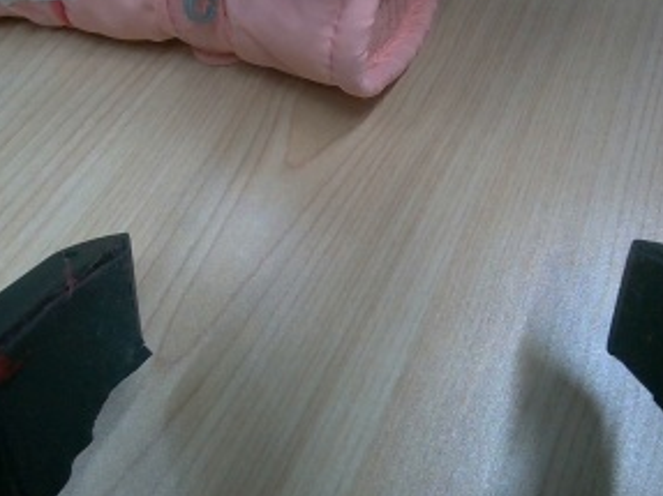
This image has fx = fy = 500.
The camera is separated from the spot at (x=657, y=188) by 0.127 m.
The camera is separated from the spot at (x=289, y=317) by 0.114 m.
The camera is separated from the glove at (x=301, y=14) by 0.121 m.
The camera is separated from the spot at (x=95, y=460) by 0.100 m.
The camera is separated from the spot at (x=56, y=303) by 0.068 m.
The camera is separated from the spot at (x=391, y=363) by 0.108 m.
